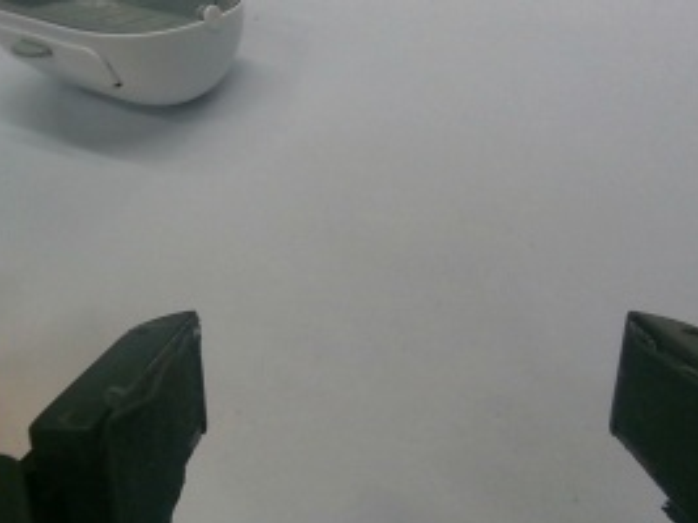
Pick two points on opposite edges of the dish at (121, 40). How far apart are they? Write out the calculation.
Actual size: about 10.5 cm
Edges: (11, 52), (233, 52)
Size in pixels = 233 - 11 = 222 px
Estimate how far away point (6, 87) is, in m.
0.320
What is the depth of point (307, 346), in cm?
19.8
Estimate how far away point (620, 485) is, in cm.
16.1
